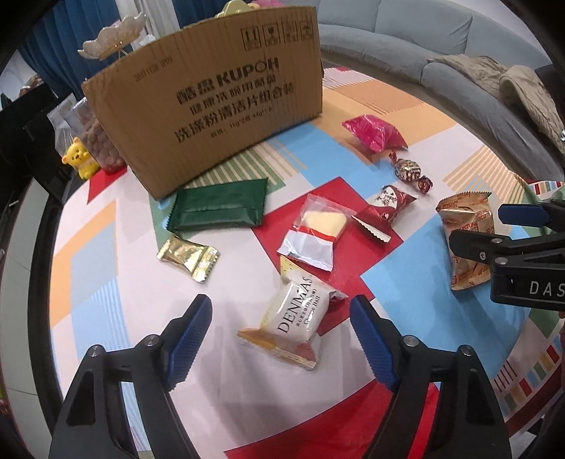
The spot at pixel column 426, row 133 and the spot at pixel column 305, row 304 differ in depth, and the closer of them is the spot at pixel column 305, row 304.
The photo places the spot at pixel column 200, row 198 at a depth of 18.8 centimetres.
From the lens, the spot at pixel column 178, row 233 is about 18.4 centimetres away.
The distance between the lens and the spot at pixel column 245, row 252 is 16.8 centimetres.
The spot at pixel column 250, row 195 lies at roughly 18.6 centimetres from the camera.
From the spot at pixel column 200, row 198 to the spot at pixel column 245, row 252 it is 7.0 centimetres.
